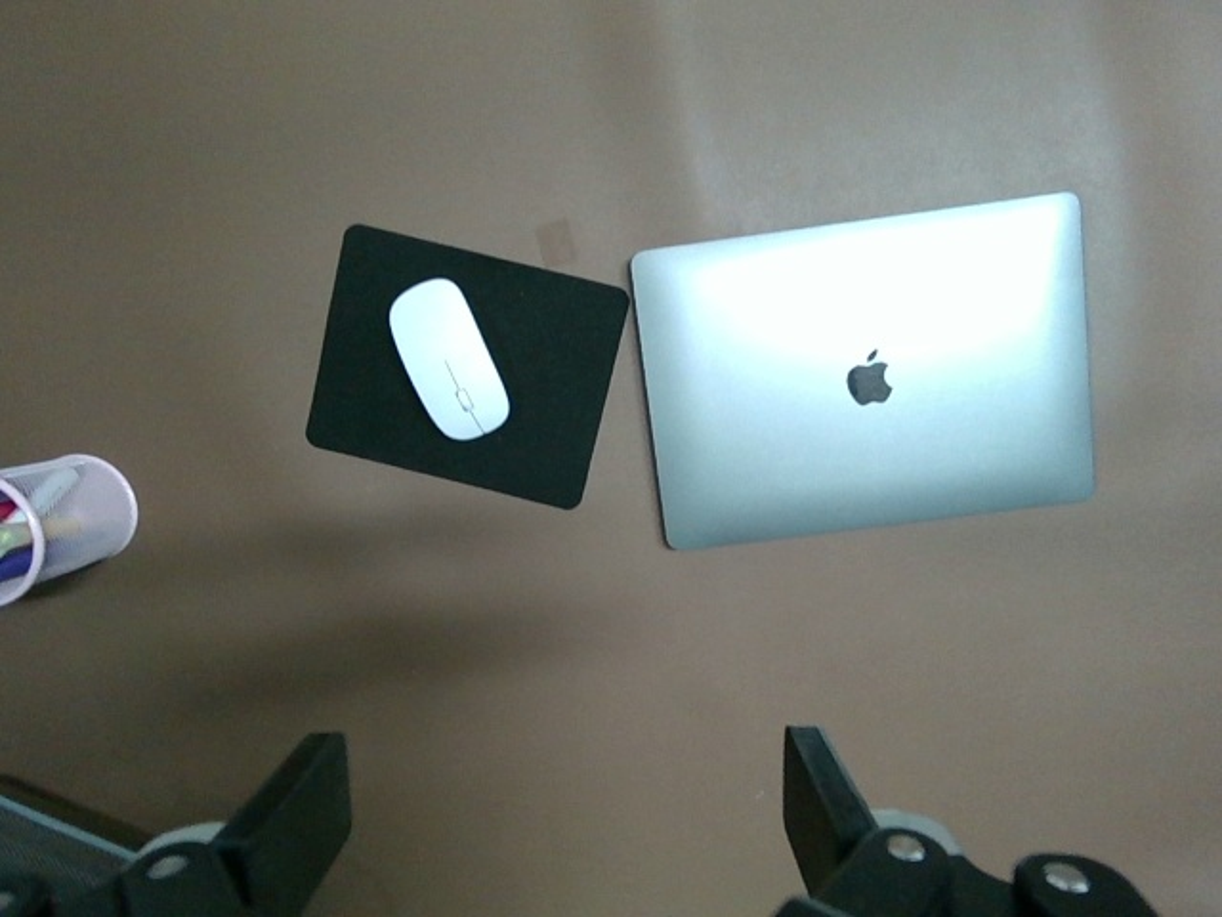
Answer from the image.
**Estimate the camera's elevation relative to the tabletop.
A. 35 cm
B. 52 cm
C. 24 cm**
B. 52 cm

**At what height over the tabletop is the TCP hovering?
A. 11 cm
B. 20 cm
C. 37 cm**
C. 37 cm

